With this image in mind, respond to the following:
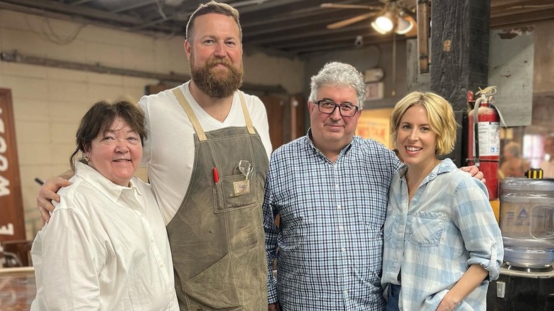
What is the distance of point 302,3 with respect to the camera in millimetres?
5379

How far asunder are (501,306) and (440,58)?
1.42 m

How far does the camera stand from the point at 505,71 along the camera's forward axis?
2588mm

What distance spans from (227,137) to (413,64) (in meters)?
1.80

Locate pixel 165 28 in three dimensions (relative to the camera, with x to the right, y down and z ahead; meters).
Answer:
(-1.64, -1.88, 6.41)

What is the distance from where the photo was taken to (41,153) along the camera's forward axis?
550cm

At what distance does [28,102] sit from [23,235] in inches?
63.3

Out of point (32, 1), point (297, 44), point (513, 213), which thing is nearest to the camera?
point (513, 213)

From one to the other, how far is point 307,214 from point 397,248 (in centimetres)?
39

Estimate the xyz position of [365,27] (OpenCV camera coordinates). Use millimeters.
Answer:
(1328, -1926, 6543)

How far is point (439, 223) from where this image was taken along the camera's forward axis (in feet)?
5.27

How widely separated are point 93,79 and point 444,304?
18.4ft

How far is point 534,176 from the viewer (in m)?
2.36

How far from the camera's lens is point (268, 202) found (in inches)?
76.4

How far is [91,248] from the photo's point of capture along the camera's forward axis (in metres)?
1.30

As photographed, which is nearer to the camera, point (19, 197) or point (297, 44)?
point (19, 197)

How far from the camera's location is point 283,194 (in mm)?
1893

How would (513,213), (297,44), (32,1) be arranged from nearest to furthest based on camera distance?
1. (513,213)
2. (32,1)
3. (297,44)

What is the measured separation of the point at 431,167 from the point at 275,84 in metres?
7.02

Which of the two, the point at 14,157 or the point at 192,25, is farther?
the point at 14,157

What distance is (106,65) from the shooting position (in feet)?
19.9

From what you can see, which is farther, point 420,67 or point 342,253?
point 420,67

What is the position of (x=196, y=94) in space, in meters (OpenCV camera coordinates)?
(-0.33, -0.25, 1.77)
